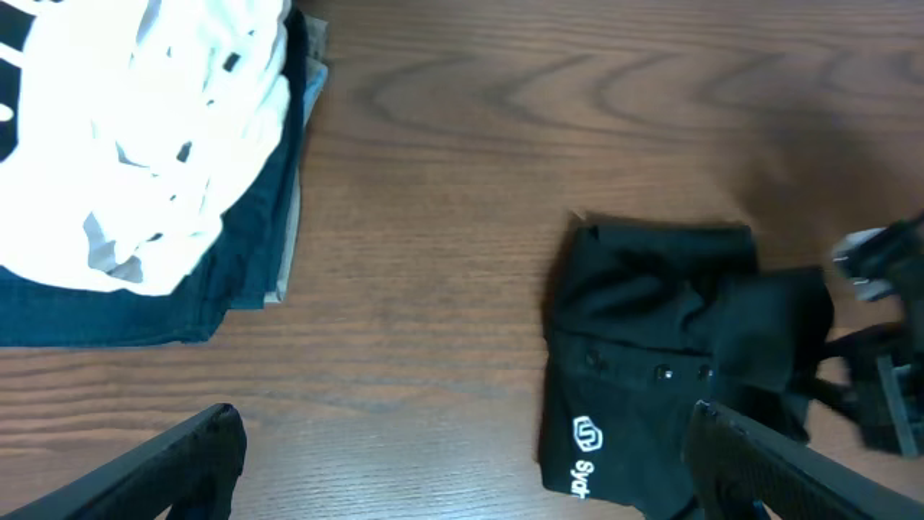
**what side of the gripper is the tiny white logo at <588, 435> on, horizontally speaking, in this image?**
right

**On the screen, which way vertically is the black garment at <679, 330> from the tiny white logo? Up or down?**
up

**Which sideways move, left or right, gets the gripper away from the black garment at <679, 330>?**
left

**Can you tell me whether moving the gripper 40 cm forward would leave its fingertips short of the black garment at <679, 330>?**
no

